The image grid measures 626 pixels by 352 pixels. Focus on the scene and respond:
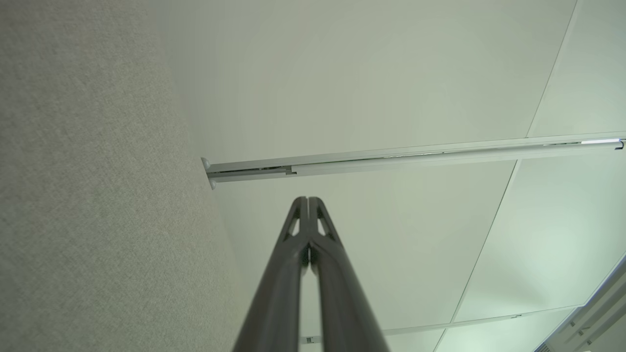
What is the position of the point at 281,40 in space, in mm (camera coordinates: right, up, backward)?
(-79, 360, -581)

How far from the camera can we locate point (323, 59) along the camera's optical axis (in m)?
0.609

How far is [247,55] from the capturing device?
59.1cm

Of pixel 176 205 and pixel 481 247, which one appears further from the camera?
pixel 481 247

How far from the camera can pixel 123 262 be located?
0.192 m

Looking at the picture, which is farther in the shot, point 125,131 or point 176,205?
point 176,205

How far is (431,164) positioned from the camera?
0.779 m

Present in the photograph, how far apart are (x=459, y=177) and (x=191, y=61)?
881mm

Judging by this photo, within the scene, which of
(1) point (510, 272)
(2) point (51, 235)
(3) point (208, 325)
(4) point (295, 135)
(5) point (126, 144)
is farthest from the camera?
(1) point (510, 272)

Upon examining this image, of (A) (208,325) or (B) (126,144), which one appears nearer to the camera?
(B) (126,144)

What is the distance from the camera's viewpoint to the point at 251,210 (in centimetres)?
83.3

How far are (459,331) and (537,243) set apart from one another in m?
0.652

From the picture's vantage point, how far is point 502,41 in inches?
23.96

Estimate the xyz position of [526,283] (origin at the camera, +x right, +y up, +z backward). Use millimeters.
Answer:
(1016, -457, -1103)

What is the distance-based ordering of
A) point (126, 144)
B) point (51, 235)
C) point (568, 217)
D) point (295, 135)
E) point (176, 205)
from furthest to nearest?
point (568, 217)
point (295, 135)
point (176, 205)
point (126, 144)
point (51, 235)

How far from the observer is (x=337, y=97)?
66.0 centimetres

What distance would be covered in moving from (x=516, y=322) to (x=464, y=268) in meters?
0.625

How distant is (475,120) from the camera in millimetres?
720

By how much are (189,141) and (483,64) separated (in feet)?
2.484

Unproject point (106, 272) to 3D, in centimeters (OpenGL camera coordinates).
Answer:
(-15.6, -6.4, -17.4)

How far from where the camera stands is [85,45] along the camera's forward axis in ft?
0.571

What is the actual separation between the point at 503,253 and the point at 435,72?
83.0 cm

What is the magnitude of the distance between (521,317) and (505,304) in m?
0.197
